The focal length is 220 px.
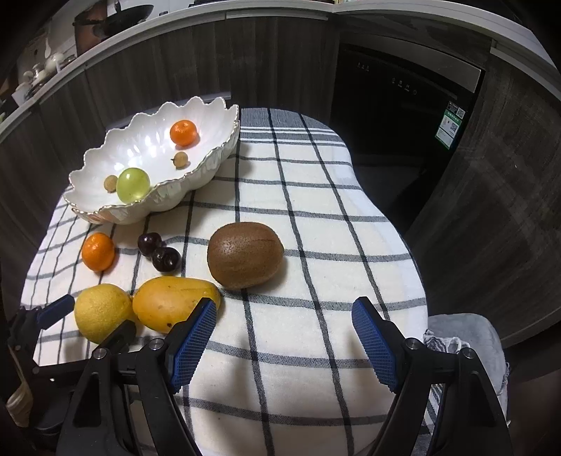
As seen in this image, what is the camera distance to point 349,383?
0.459 feet

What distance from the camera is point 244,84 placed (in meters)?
0.655

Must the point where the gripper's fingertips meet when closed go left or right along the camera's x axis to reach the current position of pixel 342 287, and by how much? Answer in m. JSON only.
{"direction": "right", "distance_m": 0.052}

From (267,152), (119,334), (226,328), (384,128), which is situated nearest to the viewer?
(119,334)

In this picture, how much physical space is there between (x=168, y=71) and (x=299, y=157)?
710 millimetres

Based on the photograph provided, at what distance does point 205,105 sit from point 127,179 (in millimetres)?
200

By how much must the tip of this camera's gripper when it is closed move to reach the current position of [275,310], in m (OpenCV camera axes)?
(-0.009, 0.022, 0.049)

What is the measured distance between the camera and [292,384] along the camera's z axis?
141 millimetres

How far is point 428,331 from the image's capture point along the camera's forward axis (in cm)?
15.9

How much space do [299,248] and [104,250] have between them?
217mm

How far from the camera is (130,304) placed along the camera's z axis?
0.481 ft

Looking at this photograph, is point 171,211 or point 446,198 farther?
point 446,198

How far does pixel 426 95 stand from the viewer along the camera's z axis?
0.286 metres

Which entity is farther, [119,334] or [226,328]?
[226,328]

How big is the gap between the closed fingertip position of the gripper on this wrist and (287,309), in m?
0.054

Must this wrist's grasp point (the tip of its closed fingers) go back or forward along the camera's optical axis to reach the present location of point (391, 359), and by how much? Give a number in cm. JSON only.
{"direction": "back", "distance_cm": 6.4}

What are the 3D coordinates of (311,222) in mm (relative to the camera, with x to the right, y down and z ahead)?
(29, -21, 234)

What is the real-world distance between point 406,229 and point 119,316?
0.570 m

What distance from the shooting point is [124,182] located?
20.6cm

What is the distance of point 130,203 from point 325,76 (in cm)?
83.9

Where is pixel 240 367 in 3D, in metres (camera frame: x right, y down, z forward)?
(-0.035, 0.099, 0.148)

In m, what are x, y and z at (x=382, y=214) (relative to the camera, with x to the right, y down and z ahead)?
(0.120, -0.033, 0.245)

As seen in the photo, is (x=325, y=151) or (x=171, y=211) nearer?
(x=171, y=211)

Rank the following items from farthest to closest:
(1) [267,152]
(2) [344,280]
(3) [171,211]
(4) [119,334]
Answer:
(1) [267,152]
(3) [171,211]
(2) [344,280]
(4) [119,334]

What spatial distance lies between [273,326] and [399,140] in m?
0.501

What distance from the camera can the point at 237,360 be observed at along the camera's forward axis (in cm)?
15.1

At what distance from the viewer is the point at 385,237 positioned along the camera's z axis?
8.85 inches
